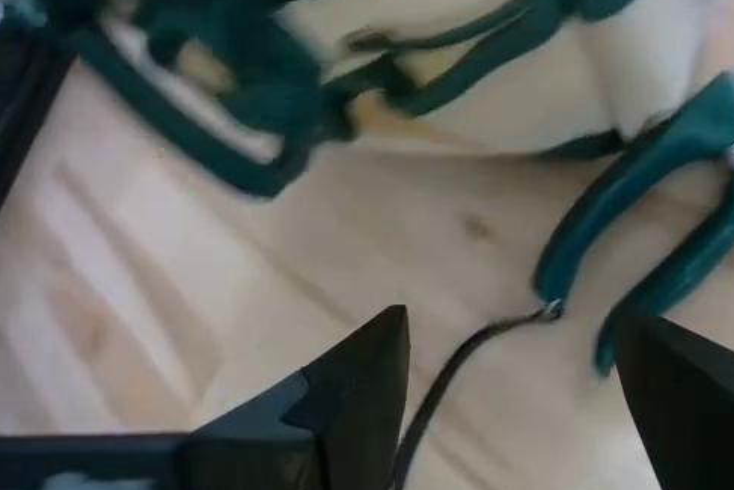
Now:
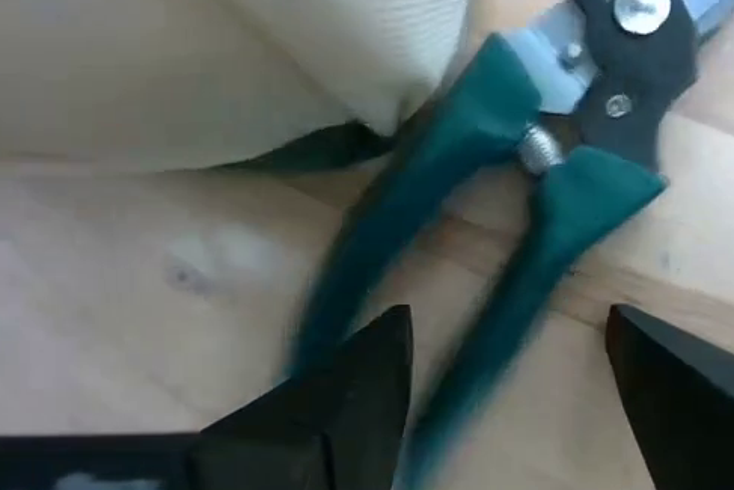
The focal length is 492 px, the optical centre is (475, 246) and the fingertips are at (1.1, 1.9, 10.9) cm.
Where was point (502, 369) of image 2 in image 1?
[681, 298]
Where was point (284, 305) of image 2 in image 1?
[537, 248]
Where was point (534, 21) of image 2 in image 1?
out of view
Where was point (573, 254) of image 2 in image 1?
out of view
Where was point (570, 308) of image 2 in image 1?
out of view
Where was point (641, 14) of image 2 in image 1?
out of view
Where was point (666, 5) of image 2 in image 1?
out of view
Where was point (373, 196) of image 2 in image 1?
[606, 178]
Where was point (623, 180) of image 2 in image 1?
out of view
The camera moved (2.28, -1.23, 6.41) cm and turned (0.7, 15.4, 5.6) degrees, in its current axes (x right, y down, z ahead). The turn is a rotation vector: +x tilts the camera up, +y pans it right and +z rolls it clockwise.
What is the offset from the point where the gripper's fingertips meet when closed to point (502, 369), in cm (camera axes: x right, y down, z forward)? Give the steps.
Match in image 1: (681, 298)
Lens distortion: small
Without the rotation = (681, 298) rotated by (-0.7, -15.4, -5.6) degrees = (542, 287)
Parallax in y = 287 - 369 = -82 px
Pixels from centre = 287 - 246 = 41 px
Depth = (focal length * move down - pixels from centre * move ahead) / parallax = (492 * (-1.23) - 41 * 6.41) / (-82) = (-605.16 - 262.81) / (-82) = -867.97 / (-82) = 10.6 cm
Right of the camera = (x - centre x) * depth / focal length = (502 - 475) * 10.6 / 492 = 0.6 cm
Down from the camera = (y - centre y) * depth / focal length = (369 - 246) * 10.6 / 492 = 2.6 cm
Offset = (right, down, depth) - fingertips = (0.6, 2.6, 10.6) - (1.1, 1.9, 10.9) = (-0.5, 0.7, -0.3) cm
Between the fingers? yes
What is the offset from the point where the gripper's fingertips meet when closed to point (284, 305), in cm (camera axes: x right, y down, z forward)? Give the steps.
Match in image 1: (537, 248)
Lens distortion: small
Without the rotation = (537, 248) rotated by (-0.7, -15.4, -5.6) degrees = (404, 254)
Parallax in x = 404 - 284 = 120 px
Pixels from centre = 404 - 475 = -71 px
Depth = (focal length * move right - pixels from centre * move ahead) / parallax = (492 * 2.28 - (-71) * 6.41) / 120 = (1121.76 - (-455.11)) / 120 = 1576.87 / 120 = 13.1 cm
Right of the camera = (x - centre x) * depth / focal length = (284 - 475) * 13.1 / 492 = -5.1 cm
Down from the camera = (y - centre y) * depth / focal length = (305 - 246) * 13.1 / 492 = 1.6 cm
Offset = (right, down, depth) - fingertips = (-5.1, 1.6, 13.1) - (1.1, 1.9, 10.9) = (-6.2, -0.3, 2.2) cm
Between the fingers? no
